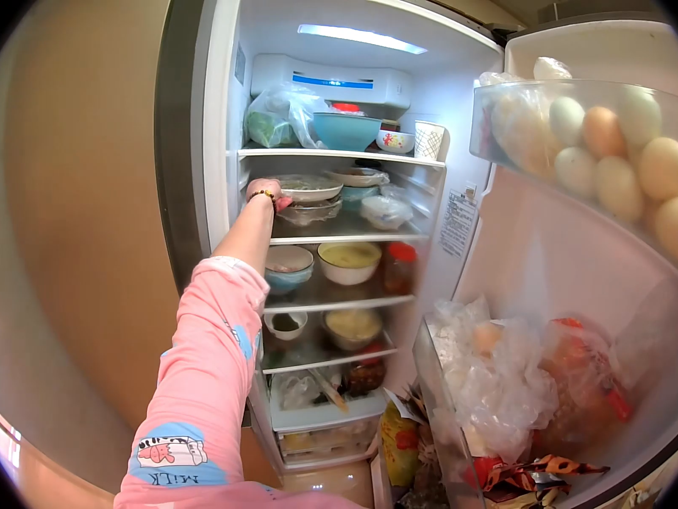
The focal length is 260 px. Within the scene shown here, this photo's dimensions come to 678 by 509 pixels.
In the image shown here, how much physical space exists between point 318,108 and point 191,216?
15.49 inches

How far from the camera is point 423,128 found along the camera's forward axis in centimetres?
50.0

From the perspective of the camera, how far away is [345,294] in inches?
38.97

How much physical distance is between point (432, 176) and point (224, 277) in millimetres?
511

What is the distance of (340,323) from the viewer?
903 millimetres

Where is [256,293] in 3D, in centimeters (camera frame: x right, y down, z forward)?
(-10.2, 4.8, 31.0)

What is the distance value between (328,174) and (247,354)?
0.492 metres

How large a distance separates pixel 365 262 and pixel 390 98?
462mm

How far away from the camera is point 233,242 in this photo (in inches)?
13.16

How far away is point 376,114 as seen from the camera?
795 millimetres

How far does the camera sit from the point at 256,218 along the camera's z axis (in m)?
0.375

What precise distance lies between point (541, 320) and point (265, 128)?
574 mm

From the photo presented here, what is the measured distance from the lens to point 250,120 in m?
0.470

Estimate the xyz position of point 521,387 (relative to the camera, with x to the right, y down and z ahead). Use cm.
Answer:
(21.4, 15.6, 22.1)

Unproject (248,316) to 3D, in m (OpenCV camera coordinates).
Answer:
(-0.106, 0.072, 0.289)

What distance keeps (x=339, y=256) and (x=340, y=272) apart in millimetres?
69

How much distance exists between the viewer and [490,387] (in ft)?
0.817

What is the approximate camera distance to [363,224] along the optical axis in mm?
791
